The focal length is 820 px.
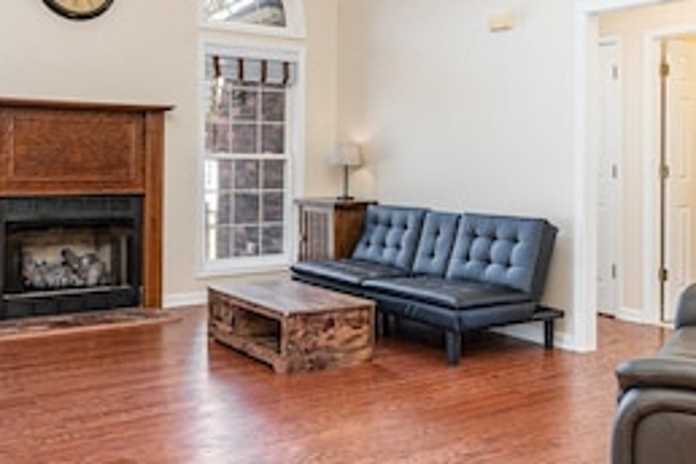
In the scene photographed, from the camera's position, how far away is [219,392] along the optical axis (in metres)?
4.21

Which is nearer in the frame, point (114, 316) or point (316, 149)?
point (114, 316)

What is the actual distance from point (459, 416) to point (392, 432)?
40cm

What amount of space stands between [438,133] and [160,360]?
2.62 meters

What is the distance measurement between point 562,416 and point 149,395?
1.98 metres

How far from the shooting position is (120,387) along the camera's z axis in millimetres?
4285

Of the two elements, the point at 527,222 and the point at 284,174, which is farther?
the point at 284,174

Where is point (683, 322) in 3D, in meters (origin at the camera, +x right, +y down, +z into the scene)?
(1.39, 0.36, 3.48)

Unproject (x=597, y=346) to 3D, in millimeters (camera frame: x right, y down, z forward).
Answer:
(1570, 702, 5311)

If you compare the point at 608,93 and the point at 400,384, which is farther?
the point at 608,93

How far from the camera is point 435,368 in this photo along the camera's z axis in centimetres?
478

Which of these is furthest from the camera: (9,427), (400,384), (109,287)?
(109,287)

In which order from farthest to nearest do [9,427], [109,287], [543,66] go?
1. [109,287]
2. [543,66]
3. [9,427]

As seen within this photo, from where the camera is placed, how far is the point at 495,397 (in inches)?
166

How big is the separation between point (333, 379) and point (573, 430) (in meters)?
1.32

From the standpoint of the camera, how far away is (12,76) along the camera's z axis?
5.66 metres

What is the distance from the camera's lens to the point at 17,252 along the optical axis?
5.82 meters

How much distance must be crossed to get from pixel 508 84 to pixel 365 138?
65.7 inches

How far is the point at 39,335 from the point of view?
535cm

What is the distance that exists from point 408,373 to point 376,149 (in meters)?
2.56

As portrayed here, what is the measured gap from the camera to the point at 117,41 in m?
6.06

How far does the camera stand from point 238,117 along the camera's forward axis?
22.3 ft

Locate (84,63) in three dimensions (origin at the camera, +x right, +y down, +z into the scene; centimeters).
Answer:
(-193, -125, 594)
